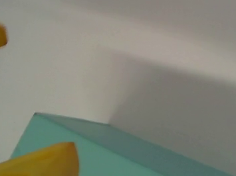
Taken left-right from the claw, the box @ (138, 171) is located 1 cm left.
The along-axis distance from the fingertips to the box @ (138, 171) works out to 4 cm.
